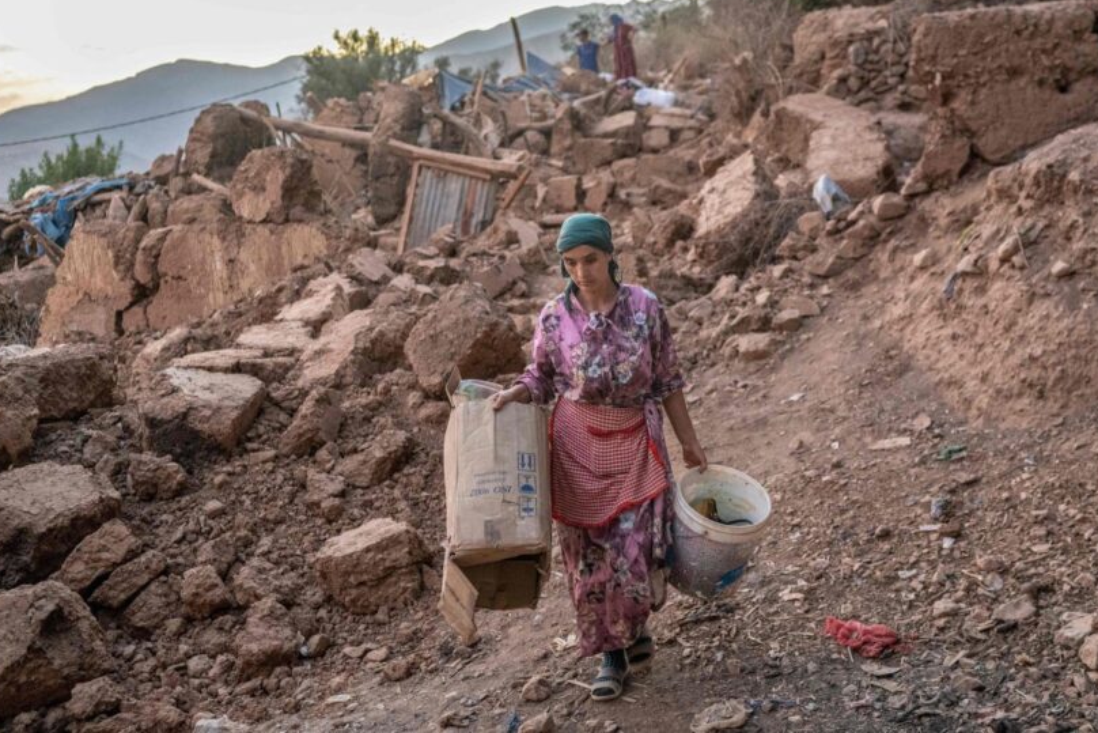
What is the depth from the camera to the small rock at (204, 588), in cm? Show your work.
Edge pixels: (204, 564), (204, 619)
Actual size parallel to the image plane ~ 22.4 cm
Size in the image = 619 - 564 = 55 px
Focal length ~ 1110 px
Distance from the camera = focal length * actual size / size in the image = 1110 * 22.4 / 55 = 452.1 cm
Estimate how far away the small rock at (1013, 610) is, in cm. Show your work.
Edge pixels: (991, 619), (1034, 600)
Actual size parallel to the image plane ~ 13.4 cm
Size in the image = sqrt((1034 - 991)**2 + (619 - 600)**2) = 47 px
Distance from the camera = focal length * actual size / size in the image = 1110 * 13.4 / 47 = 316.5 cm
